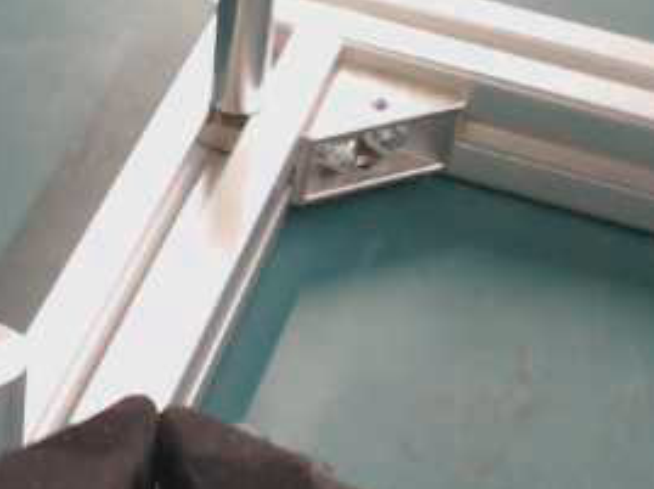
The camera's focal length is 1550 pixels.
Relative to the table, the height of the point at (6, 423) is 76 mm.
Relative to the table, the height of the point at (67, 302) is 22 mm.
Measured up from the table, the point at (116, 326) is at 16 mm.
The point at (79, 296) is 22 mm above the table.
